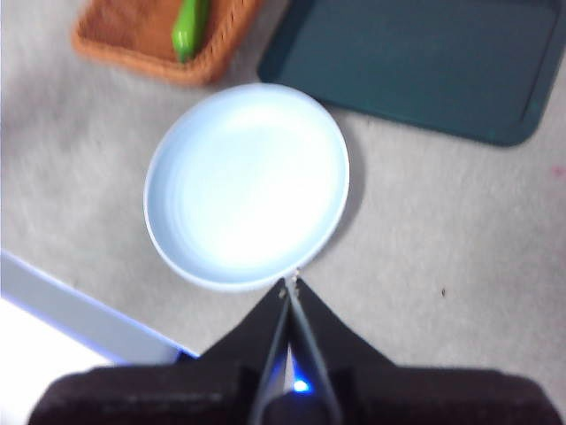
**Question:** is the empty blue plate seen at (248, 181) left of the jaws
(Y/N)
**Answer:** Y.

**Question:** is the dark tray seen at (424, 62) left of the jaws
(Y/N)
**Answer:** N.

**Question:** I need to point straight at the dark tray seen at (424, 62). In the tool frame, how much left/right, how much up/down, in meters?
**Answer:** 0.127 meters to the right and 0.067 meters up.

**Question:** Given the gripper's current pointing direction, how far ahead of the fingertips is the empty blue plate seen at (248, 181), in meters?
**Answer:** 0.257 meters.

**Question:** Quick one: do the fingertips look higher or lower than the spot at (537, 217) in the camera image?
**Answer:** Lower.

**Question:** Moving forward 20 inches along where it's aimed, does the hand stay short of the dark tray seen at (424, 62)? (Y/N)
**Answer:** N.

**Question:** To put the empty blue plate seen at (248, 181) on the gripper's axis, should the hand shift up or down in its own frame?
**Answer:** Down.

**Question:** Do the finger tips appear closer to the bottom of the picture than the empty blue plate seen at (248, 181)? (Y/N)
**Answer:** Y.

